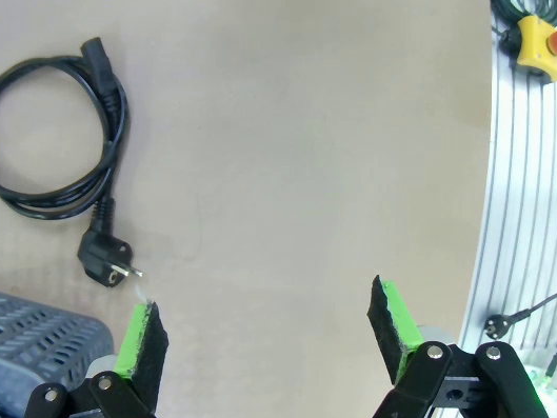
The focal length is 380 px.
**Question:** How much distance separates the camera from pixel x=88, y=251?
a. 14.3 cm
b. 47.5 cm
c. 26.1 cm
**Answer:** c

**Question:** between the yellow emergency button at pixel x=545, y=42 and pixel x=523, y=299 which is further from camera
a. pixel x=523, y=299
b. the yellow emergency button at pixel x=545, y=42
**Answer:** a

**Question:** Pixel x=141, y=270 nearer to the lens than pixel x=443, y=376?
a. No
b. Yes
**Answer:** a

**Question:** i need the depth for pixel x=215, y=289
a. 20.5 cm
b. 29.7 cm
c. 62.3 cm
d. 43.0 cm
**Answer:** b

